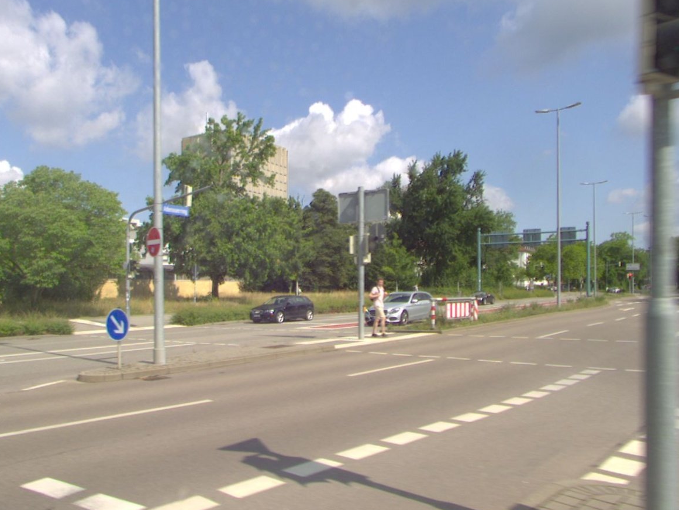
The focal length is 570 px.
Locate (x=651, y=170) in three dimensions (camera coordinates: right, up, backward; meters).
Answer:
(1.55, 0.40, -3.14)

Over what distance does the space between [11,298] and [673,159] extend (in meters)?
40.0

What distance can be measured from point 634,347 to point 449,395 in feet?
28.8

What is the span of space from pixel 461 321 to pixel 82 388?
17151mm

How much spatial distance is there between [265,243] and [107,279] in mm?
11461

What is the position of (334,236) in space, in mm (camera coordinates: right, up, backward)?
(-668, 1735, -58761)

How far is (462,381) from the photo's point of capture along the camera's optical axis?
968 centimetres

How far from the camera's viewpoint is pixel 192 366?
11.2m

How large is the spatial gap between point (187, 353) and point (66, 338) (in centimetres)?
871

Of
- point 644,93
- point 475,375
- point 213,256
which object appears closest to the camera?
point 644,93

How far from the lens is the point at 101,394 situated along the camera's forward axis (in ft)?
27.3

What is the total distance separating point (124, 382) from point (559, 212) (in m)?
33.6

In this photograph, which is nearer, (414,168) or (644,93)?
(644,93)

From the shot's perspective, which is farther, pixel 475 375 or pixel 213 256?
pixel 213 256

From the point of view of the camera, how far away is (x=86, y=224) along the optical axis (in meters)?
28.3

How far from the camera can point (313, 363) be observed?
12048 mm

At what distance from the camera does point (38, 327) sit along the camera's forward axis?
72.0 feet

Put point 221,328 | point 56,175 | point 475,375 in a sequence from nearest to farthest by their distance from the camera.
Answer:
point 475,375, point 221,328, point 56,175

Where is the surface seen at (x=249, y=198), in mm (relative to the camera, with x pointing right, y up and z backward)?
(-7420, 4450, -46600)

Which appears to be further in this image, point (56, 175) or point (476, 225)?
point (476, 225)

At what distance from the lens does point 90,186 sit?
2905cm

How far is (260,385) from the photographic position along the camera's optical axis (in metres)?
9.25

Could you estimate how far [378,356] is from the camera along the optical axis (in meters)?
13.4
